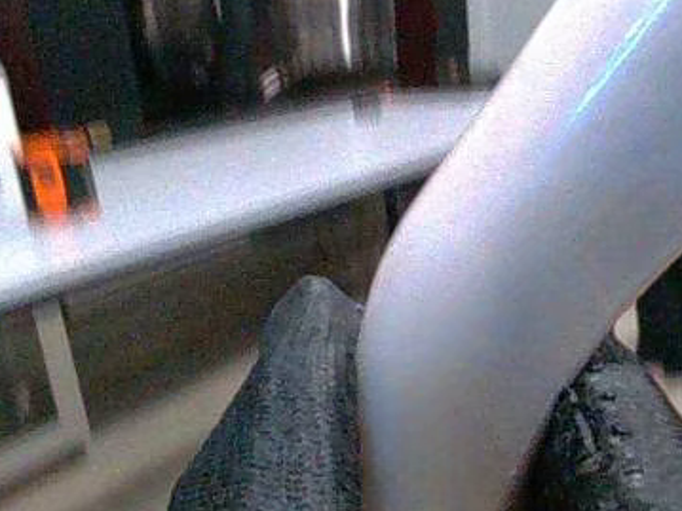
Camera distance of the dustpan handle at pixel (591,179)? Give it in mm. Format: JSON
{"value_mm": 64}

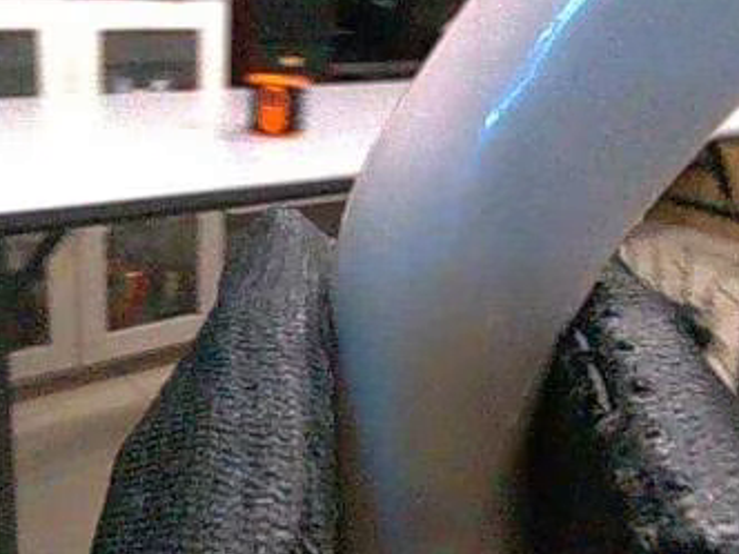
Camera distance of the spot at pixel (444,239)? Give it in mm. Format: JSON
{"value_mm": 70}

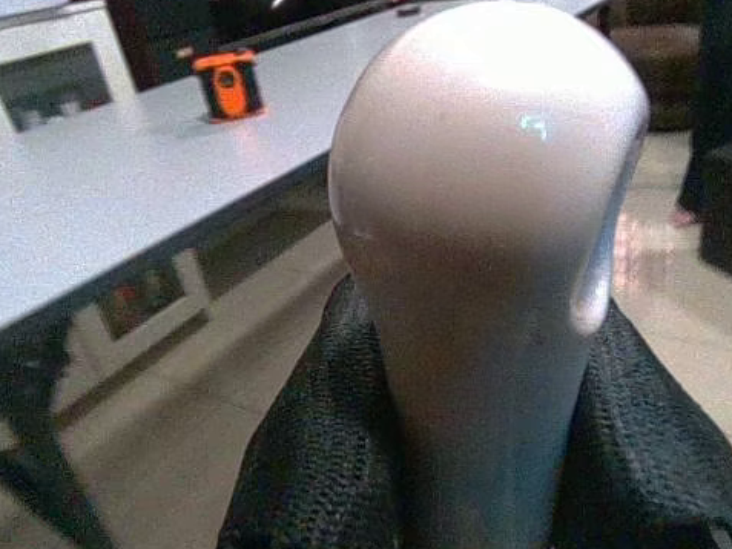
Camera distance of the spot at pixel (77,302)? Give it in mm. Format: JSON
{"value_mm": 457}

